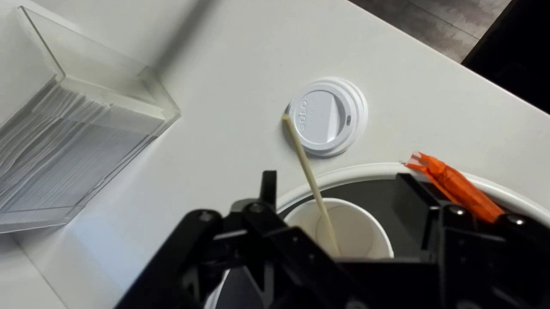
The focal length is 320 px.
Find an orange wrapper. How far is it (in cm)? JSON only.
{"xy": [445, 177], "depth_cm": 30.4}
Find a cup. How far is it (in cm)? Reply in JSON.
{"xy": [362, 237], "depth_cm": 23.7}
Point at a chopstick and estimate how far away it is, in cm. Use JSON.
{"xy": [321, 209], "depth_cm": 24.0}
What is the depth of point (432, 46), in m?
1.161
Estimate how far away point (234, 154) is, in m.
0.411
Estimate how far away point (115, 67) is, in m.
0.397
